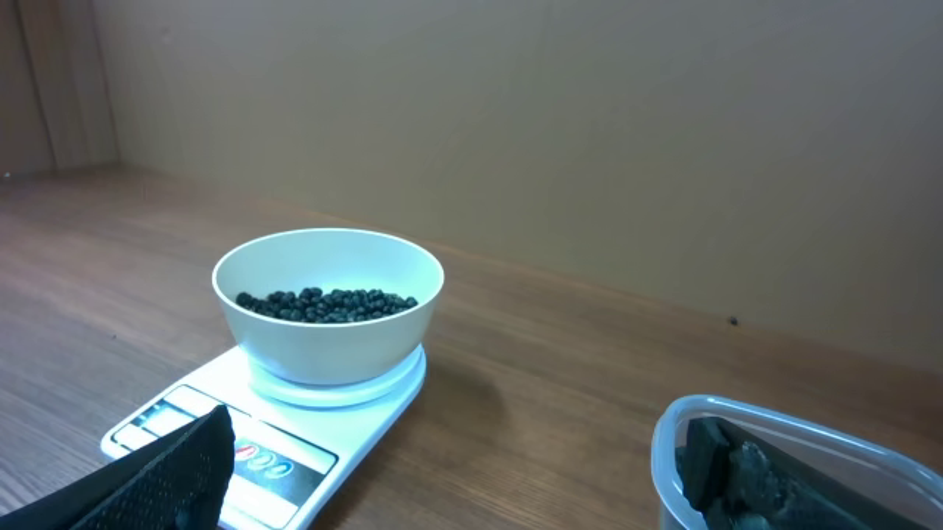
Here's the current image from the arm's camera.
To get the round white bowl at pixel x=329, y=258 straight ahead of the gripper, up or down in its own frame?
down
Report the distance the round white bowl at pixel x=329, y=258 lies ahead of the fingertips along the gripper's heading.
0.324 metres
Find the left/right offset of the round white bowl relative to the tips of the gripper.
left by 0.127 metres
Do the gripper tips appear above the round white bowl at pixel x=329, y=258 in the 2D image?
no
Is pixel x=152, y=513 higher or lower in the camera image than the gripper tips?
lower
